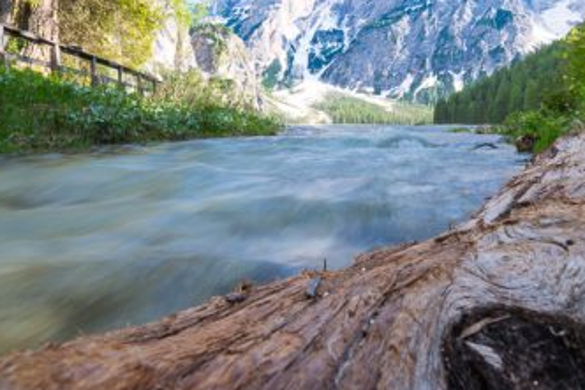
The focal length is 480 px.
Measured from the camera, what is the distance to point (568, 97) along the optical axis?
9.91 meters

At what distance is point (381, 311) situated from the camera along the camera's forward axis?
1064 millimetres

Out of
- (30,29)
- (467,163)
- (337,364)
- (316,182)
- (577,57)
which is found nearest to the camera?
(337,364)

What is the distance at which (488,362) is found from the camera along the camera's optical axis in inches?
33.7

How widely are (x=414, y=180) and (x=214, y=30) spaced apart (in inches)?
556

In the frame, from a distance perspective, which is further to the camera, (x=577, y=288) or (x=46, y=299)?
(x=46, y=299)

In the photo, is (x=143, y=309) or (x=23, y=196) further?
(x=23, y=196)

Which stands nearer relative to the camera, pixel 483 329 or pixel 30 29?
pixel 483 329

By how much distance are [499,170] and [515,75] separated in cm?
6348

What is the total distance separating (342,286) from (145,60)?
67.0 feet

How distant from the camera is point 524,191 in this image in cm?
206

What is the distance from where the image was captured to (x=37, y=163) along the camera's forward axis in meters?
6.34

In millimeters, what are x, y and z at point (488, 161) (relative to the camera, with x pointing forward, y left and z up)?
(7563, -3369, 564)

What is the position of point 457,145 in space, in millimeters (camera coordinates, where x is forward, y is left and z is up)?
(11894, -4403, 1304)

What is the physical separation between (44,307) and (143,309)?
39 centimetres

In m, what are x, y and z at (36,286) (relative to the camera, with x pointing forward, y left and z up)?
(2.67, 1.16, -0.42)

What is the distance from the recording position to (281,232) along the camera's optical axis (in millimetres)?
3754

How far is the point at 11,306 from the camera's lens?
8.08 ft

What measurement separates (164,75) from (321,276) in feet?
49.9

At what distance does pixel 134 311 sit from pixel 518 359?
199 centimetres

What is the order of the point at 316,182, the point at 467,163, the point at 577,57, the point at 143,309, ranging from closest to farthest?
the point at 143,309
the point at 316,182
the point at 467,163
the point at 577,57

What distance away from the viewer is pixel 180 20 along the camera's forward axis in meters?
16.3

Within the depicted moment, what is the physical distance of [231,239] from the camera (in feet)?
11.7
